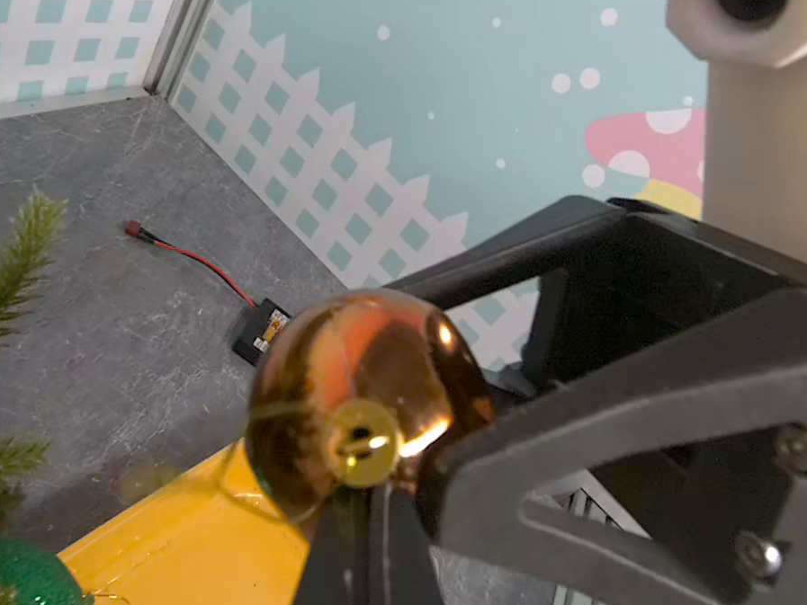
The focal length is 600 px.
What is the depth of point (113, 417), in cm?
47.0
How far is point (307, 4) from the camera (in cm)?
71.5
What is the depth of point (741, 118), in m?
0.146
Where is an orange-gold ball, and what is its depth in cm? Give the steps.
Position in the image: (368, 386)
Endpoints: (249, 456), (467, 347)
Size in the image = √((467 - 249)² + (456 - 347)²) = 244 px
Actual size ≈ 4.4 cm
Distance = focal length · actual size / size in the image = 600 · 4.4 / 244 = 10.8 cm
